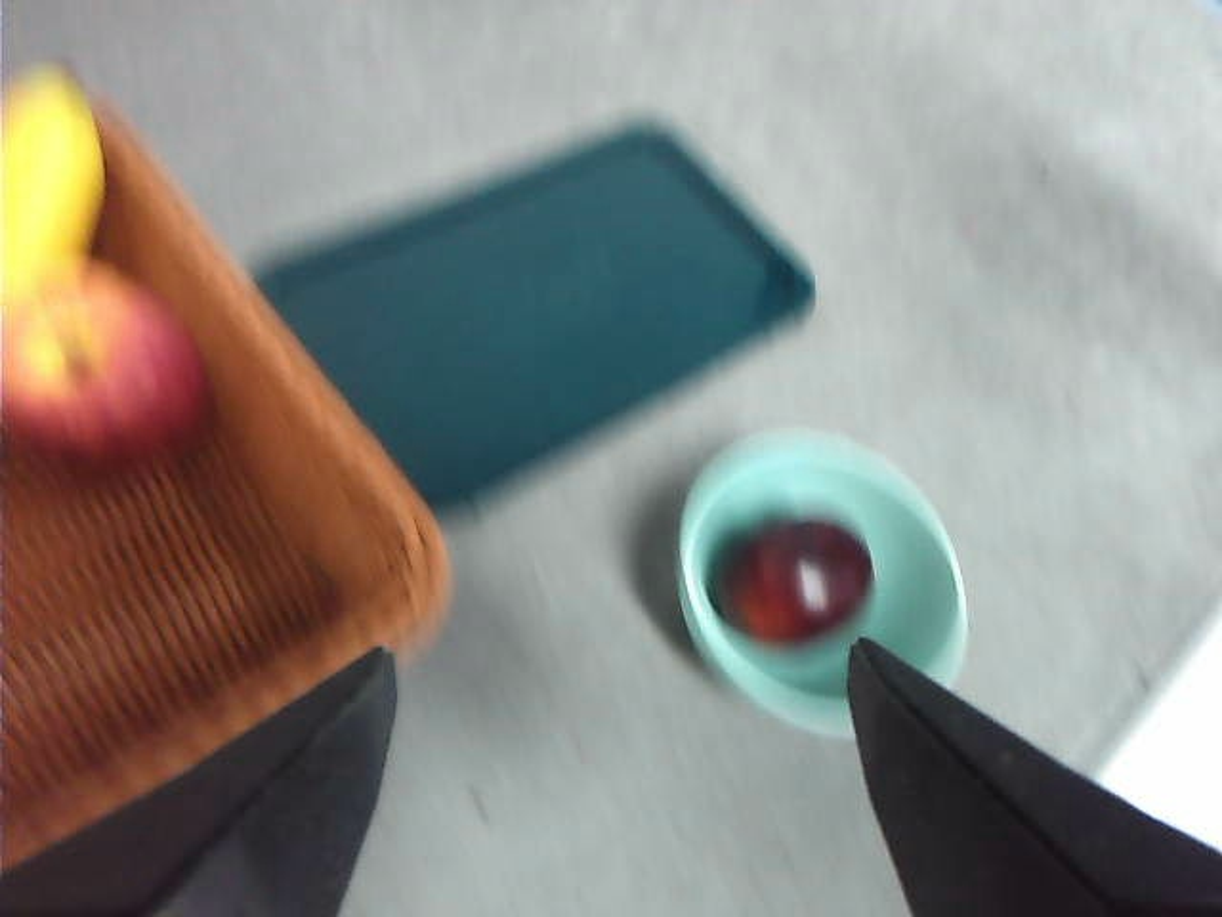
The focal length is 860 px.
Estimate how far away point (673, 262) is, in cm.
47.8
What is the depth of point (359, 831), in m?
0.110
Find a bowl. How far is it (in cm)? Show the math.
Position in the image: (791, 472)
Opposite edges: (693, 642), (935, 514)
Apparent span = √((935 - 693)² + (642 - 514)²) = 274 px
Real span ≈ 11.8 cm
Distance from the camera = focal length × real span / apparent span = 860 × 11.8 / 274 = 37.0 cm
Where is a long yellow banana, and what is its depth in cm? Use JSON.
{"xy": [52, 176], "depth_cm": 33.4}
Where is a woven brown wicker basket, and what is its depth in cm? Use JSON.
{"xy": [188, 591], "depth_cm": 33.1}
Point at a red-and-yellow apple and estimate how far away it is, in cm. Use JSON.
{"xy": [104, 371], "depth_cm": 29.7}
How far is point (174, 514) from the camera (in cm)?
34.3
